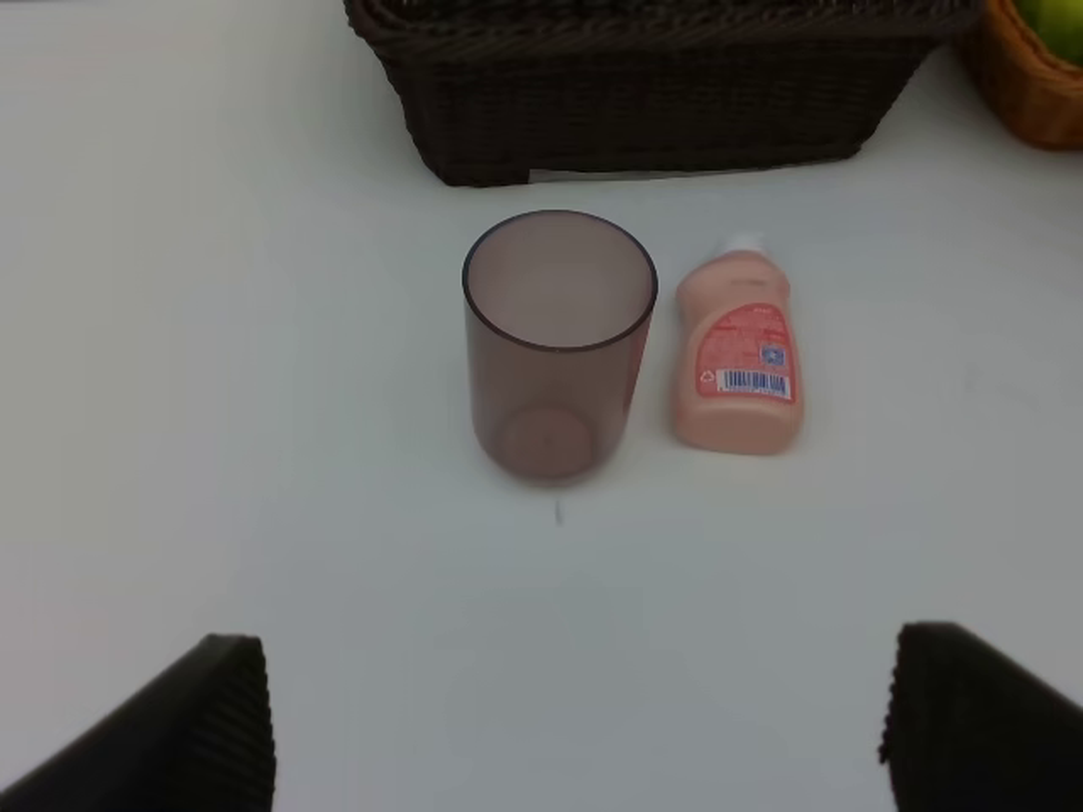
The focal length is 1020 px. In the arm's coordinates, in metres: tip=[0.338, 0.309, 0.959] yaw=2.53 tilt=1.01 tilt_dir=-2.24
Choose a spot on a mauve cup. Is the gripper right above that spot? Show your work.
Mauve cup: pixel (559, 347)
Where the gripper would land: below the picture
Error right in the picture ≈ 0.014 m
Error up in the picture ≈ 0.166 m
Picture right, in the arm's axes = (cos(yaw), sin(yaw)) = (cos(2.53), sin(2.53)) = (-0.819, 0.574)
Picture up, in the arm's axes = (-sin(yaw), cos(yaw)) = (-0.574, -0.819)
Move = error right * picture right + error up * picture up = 0.014 * (-0.819, 0.574) + 0.166 * (-0.574, -0.819) = (-0.107, -0.128) m
Target = tip + move = (0.338, 0.309) + (-0.107, -0.128) = (0.231, 0.181) m
Length of the move = sqrt((-0.107)^2 + (-0.128)^2) = 0.167 m
Lined up (within 0.02 m)? 0.167 >= 0.02, so no
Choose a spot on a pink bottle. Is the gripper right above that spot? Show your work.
Pink bottle: pixel (736, 356)
Where the gripper would land: below the picture
Error right in the picture ≈ 0.096 m
Error up in the picture ≈ 0.217 m
Picture right, in the arm's axes = (cos(yaw), sin(yaw)) = (cos(2.53), sin(2.53)) = (-0.819, 0.574)
Picture up, in the arm's axes = (-sin(yaw), cos(yaw)) = (-0.574, -0.819)
Move = error right * picture right + error up * picture up = 0.096 * (-0.819, 0.574) + 0.217 * (-0.574, -0.819) = (-0.203, -0.123) m
Target = tip + move = (0.338, 0.309) + (-0.203, -0.123) = (0.135, 0.186) m
Length of the move = sqrt((-0.203)^2 + (-0.123)^2) = 0.237 m
Lined up (within 0.02 m)? 0.237 >= 0.02, so no
